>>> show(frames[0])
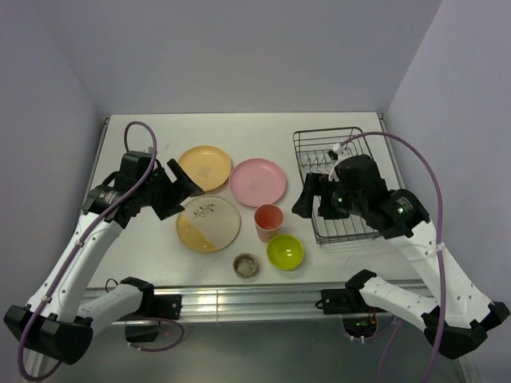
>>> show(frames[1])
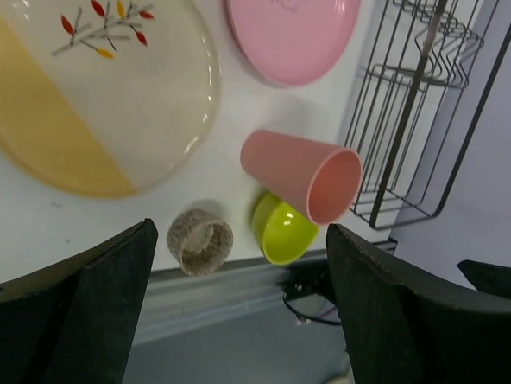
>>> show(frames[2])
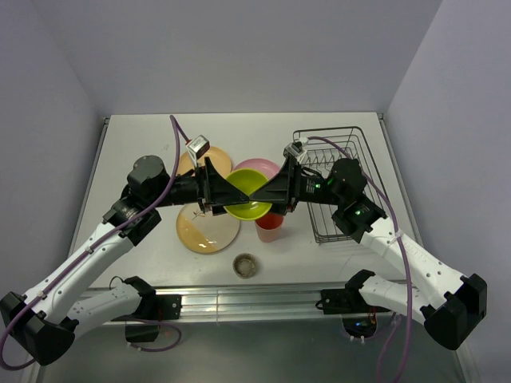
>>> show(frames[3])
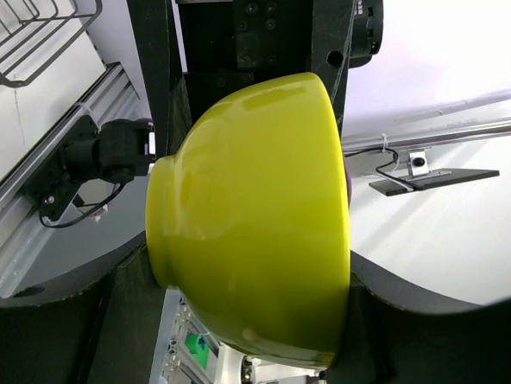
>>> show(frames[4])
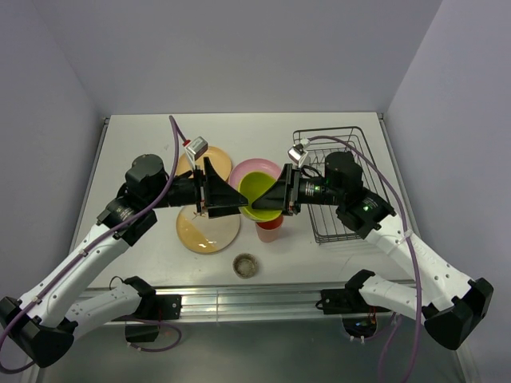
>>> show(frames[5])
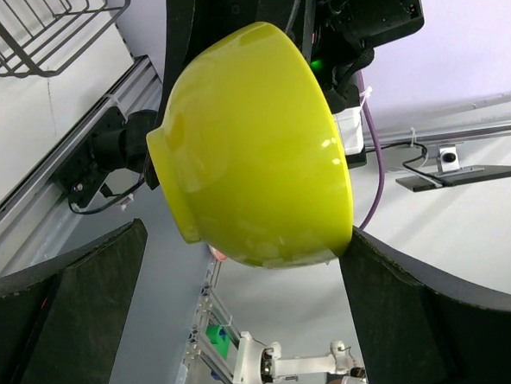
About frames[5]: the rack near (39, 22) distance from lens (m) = 0.472
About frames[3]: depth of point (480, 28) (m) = 0.663
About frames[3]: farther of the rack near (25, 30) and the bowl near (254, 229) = rack
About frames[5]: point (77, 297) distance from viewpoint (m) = 0.094
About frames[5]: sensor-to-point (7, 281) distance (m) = 0.082
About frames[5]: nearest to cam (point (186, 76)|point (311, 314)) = point (186, 76)
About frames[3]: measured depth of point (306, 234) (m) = 0.087
